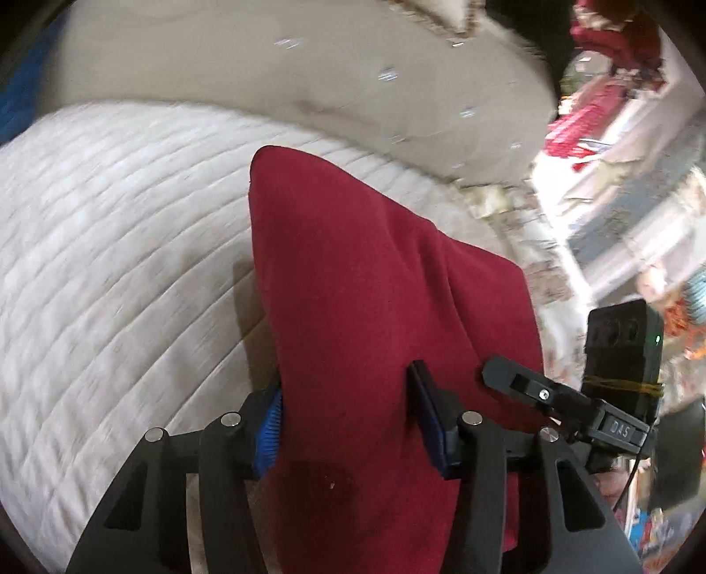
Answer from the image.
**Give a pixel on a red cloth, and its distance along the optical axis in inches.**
[353, 283], 5 inches

